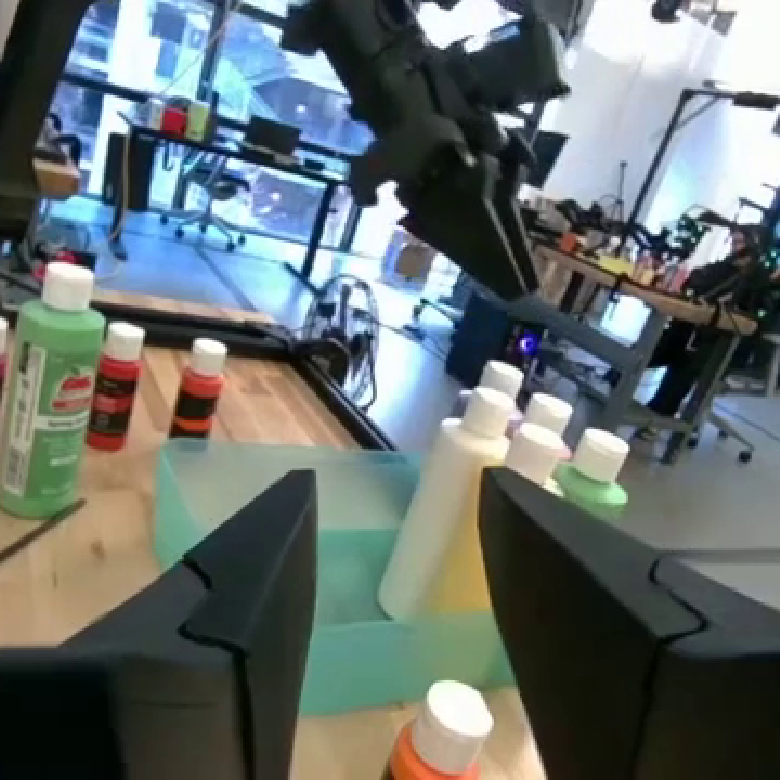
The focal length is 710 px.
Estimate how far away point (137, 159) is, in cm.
433.3
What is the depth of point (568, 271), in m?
3.579
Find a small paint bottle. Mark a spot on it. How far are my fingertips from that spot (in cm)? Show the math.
Where the fingertips would meet: pixel (415, 502), depth ≈ 10.9 cm
Small paint bottle: pixel (118, 378), depth ≈ 53.6 cm
Forward = object depth − fingertip depth = 53.6 − 10.9 = 42.7 cm
Right of the fingertips ≈ -18.5 cm
Down from the fingertips ≈ -2.2 cm
Distance = √(forward² + right² + down²) = √(42.7² + (-18.5)² + (-2.2)²) = 46.6 cm
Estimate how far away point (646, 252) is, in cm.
352.9
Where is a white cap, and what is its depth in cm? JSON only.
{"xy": [449, 733], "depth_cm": 25.9}
